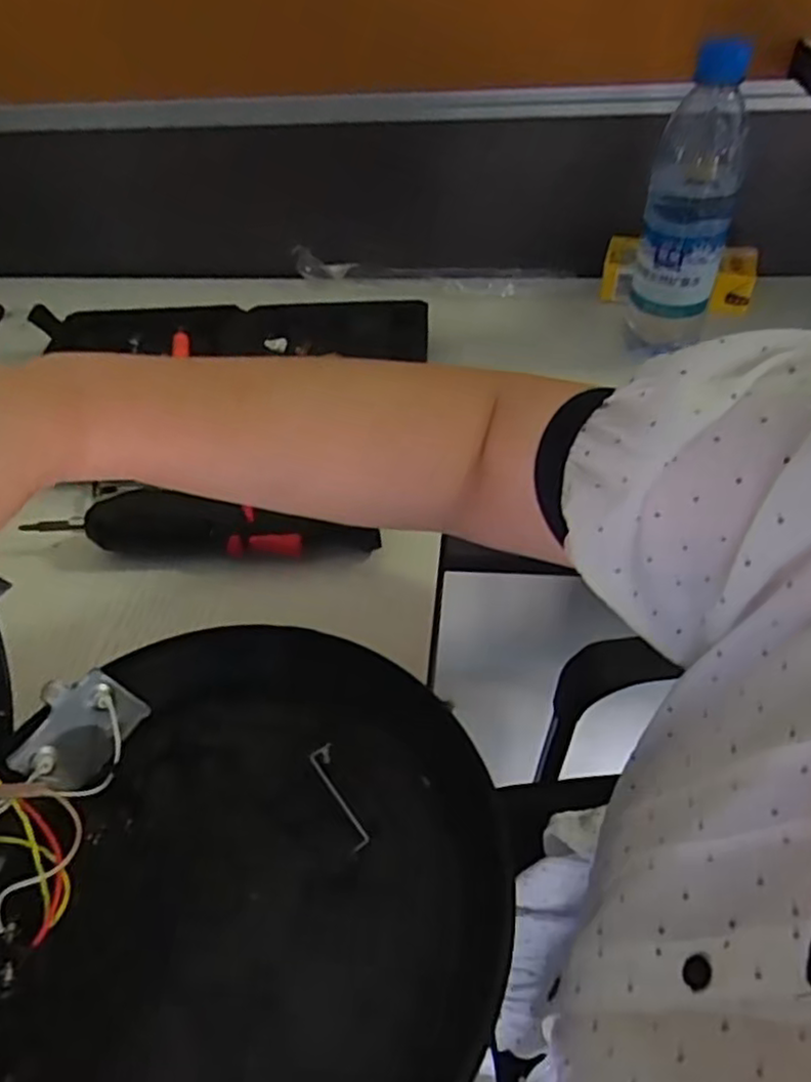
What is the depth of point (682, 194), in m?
0.505
